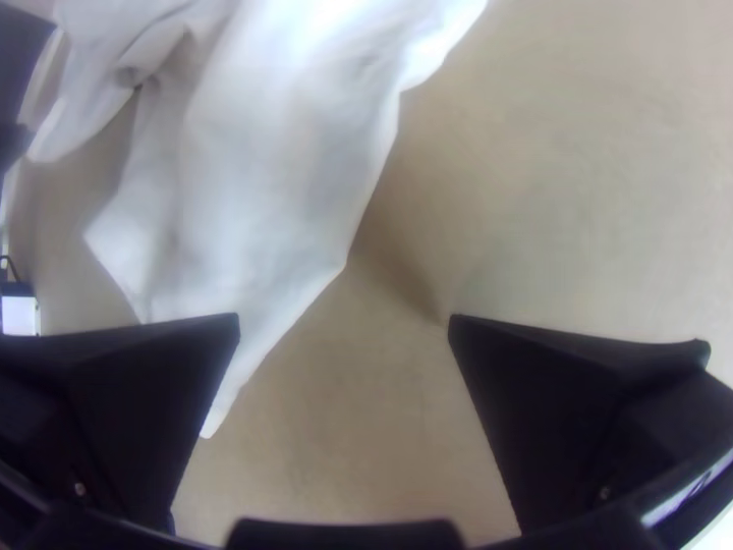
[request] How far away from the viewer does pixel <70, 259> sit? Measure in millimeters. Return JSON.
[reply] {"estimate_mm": 247}
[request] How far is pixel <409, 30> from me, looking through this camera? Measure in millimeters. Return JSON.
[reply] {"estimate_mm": 114}
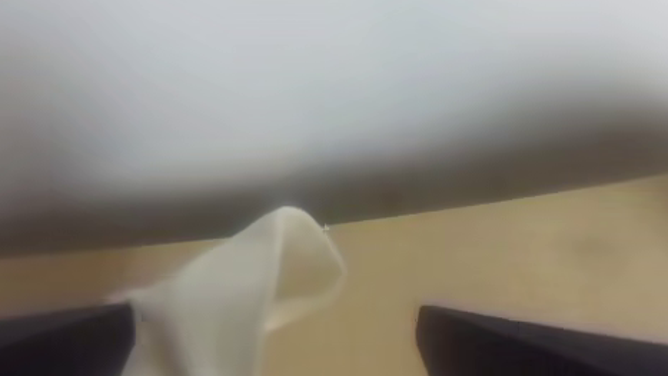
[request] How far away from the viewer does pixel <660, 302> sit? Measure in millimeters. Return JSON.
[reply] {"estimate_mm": 203}
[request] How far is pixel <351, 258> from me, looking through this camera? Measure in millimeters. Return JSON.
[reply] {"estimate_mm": 272}
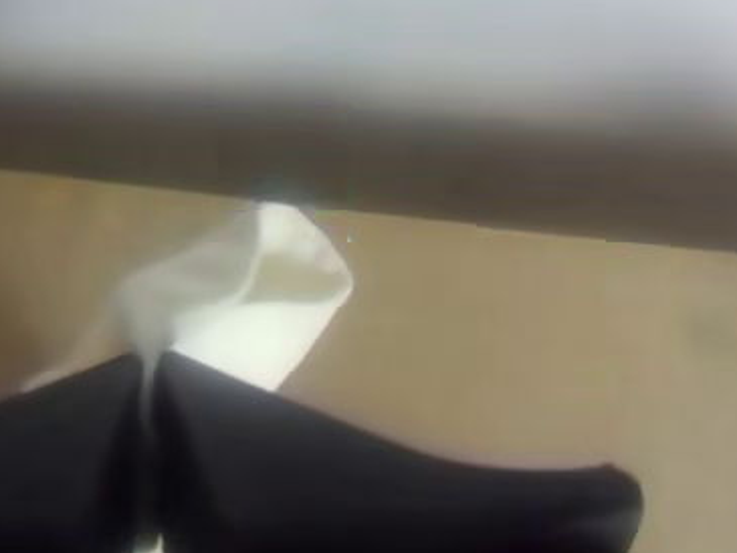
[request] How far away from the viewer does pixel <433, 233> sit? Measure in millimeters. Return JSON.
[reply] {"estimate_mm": 300}
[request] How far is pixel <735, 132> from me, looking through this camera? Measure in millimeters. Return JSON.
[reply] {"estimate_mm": 399}
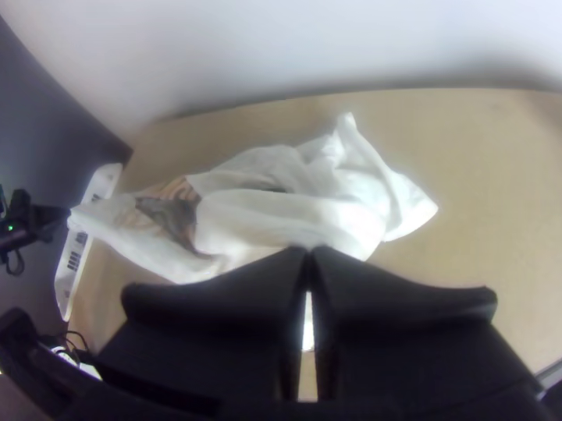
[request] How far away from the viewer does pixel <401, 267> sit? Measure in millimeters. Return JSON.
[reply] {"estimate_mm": 251}
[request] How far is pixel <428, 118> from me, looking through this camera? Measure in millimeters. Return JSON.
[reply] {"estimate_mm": 304}
